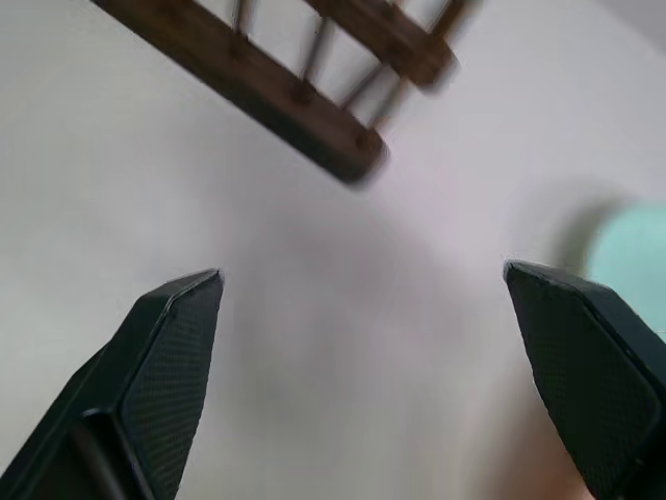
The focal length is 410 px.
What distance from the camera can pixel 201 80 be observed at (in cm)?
20.6

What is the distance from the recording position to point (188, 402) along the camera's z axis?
0.079m

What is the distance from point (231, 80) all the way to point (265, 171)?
4.7cm

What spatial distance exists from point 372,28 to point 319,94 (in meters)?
0.061

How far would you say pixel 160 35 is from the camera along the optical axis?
197 mm

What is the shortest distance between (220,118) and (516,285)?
0.164 meters

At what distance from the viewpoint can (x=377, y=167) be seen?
22.2cm

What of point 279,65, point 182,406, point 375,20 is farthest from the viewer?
point 279,65

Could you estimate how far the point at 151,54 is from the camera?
0.205 m

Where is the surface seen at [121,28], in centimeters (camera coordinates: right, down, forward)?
(-10.5, -11.2, 20.5)

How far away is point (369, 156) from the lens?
21.5cm

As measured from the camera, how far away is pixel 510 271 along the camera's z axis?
0.327ft

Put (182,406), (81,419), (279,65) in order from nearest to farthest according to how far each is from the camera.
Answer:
1. (81,419)
2. (182,406)
3. (279,65)

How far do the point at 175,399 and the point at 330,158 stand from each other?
6.15 inches

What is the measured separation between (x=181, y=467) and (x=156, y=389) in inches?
0.75

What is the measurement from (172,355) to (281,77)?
0.172m

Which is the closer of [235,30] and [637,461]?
[637,461]

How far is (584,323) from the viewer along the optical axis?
0.231 feet

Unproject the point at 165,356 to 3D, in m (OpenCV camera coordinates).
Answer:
(-0.027, 0.018, 0.068)

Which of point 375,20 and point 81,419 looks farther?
point 375,20

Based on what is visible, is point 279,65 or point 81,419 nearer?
point 81,419

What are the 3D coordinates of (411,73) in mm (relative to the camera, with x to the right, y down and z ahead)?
(34, -71, 165)

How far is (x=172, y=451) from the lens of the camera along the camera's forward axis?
0.231 ft
